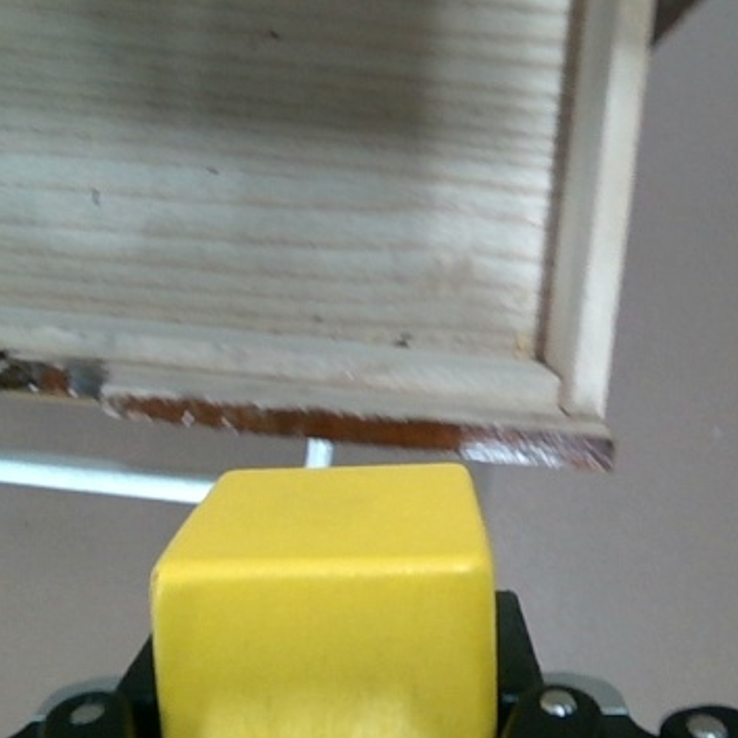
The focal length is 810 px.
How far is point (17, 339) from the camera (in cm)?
24.4
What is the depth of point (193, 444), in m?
0.404
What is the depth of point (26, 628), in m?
0.410
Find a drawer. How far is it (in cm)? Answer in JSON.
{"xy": [247, 174], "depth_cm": 27.5}
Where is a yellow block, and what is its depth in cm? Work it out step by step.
Pixel: (325, 598)
Edges: (155, 650), (494, 650)
Apparent size = 494 - 155 = 339 px
Real size ≈ 5.0 cm
Distance = focal length · real size / apparent size = 810 · 5.0 / 339 = 11.9 cm
